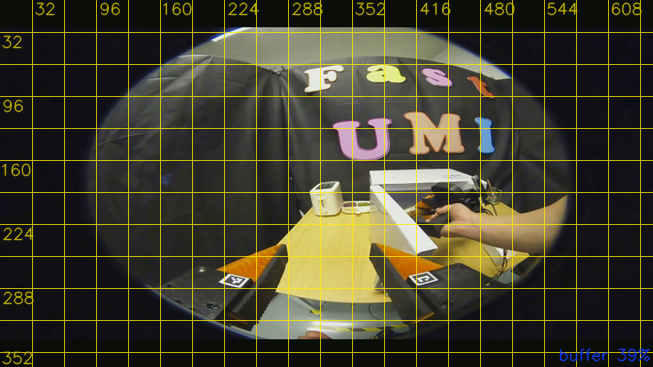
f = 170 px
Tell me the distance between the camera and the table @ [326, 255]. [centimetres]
approximately 50.5 centimeters
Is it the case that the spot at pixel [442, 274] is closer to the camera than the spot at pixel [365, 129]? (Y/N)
Y
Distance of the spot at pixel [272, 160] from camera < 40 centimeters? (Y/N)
N
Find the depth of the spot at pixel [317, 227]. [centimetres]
approximately 72.1 centimeters
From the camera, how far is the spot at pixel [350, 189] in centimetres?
approximately 94.3 centimeters
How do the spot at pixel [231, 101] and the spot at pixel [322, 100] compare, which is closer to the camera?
the spot at pixel [231, 101]
